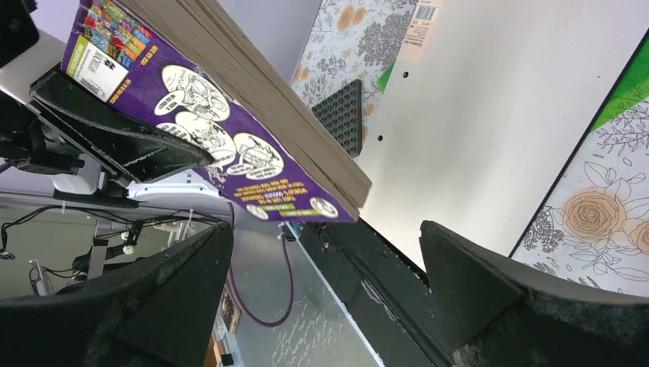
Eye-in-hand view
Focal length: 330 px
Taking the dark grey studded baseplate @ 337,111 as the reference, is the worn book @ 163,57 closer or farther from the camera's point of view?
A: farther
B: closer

B

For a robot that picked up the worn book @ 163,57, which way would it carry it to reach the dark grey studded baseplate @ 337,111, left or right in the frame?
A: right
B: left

A

